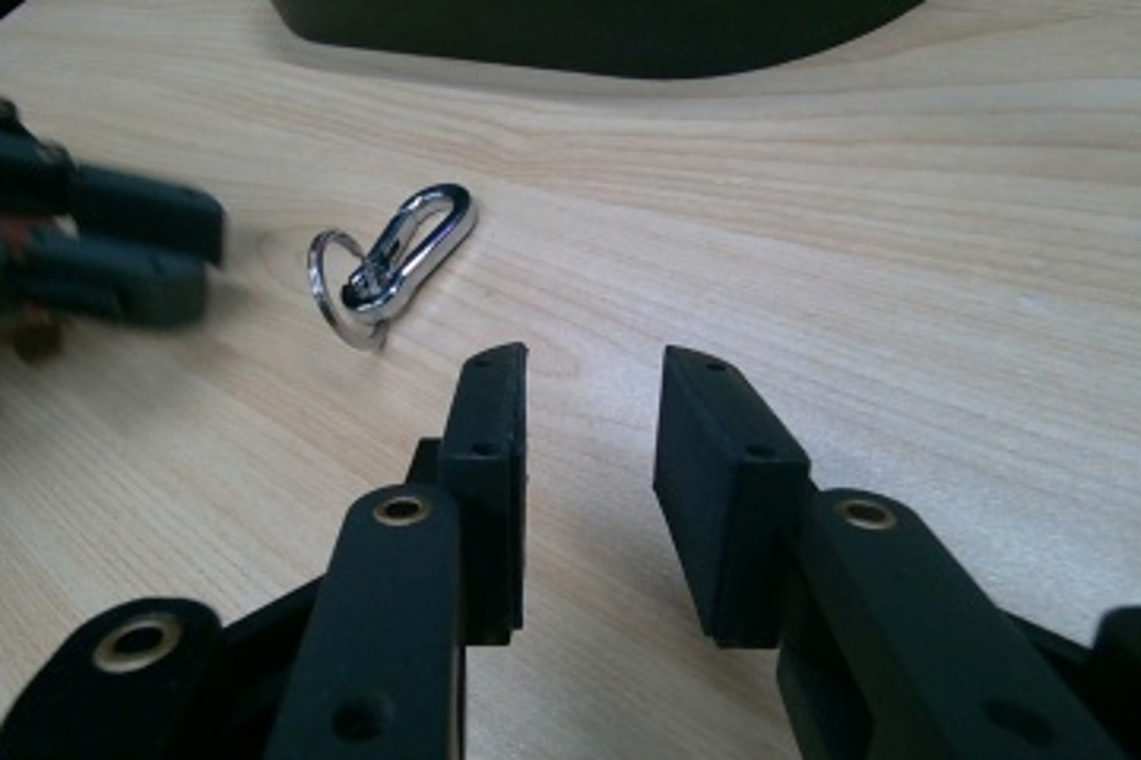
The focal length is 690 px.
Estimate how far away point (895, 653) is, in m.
0.054
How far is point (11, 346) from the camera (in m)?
0.229
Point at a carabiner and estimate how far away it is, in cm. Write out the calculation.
Position in the image: (391, 273)
Endpoints: (327, 318), (428, 188)
Apparent size = sqrt((428 - 327)^2 + (318 - 188)^2) = 165 px
Physical size: about 4.6 cm
Distance from the camera = focal length * physical size / apparent size = 690 * 4.6 / 165 = 19.2 cm
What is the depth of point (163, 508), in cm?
16.8
